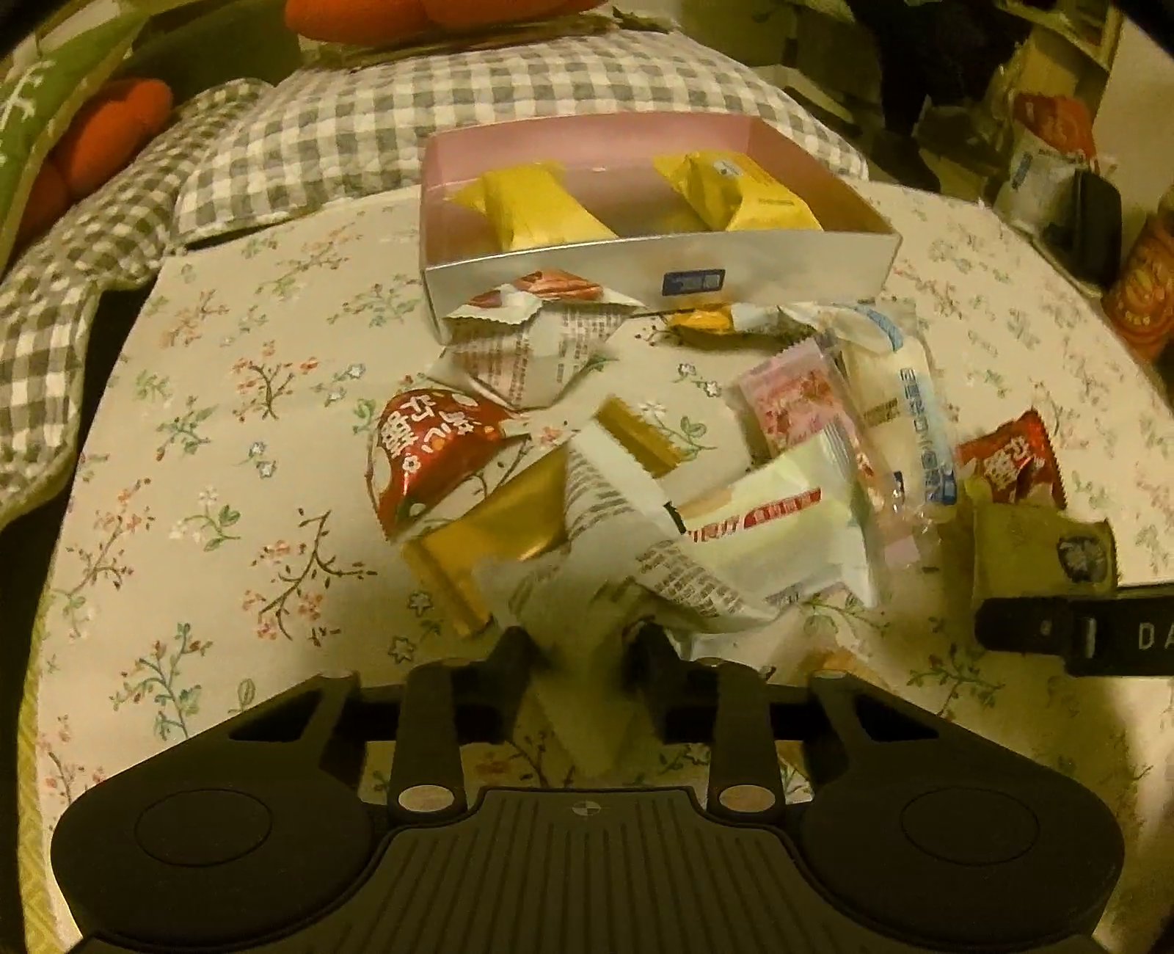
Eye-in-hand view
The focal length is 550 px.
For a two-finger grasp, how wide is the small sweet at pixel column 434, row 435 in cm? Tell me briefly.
Just about 3.9cm.
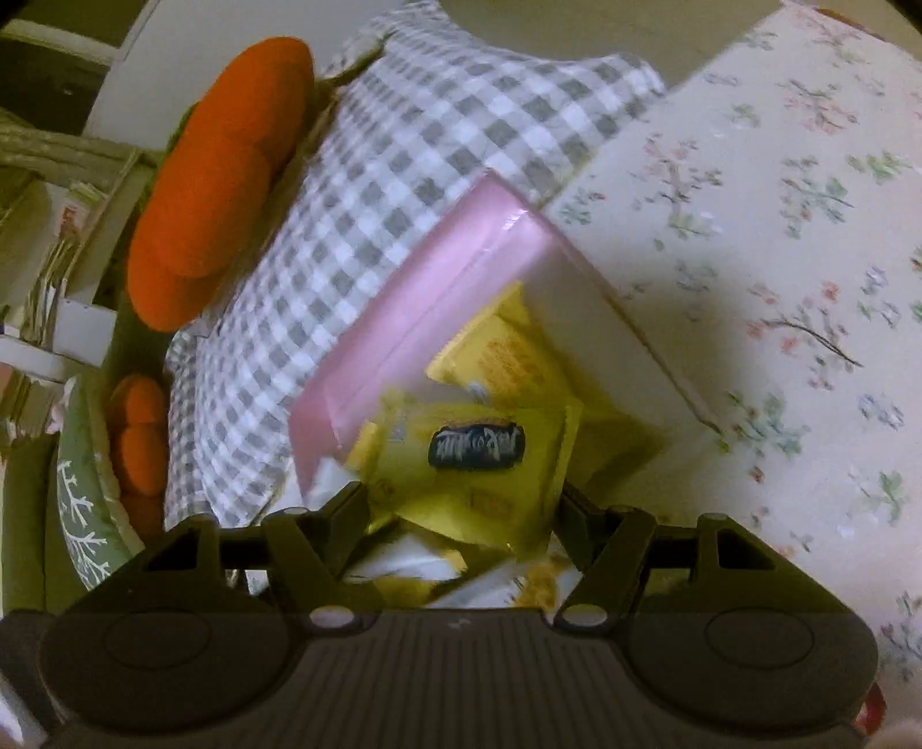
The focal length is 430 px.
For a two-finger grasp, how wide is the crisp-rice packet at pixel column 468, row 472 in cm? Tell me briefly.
Just about 4.2cm.
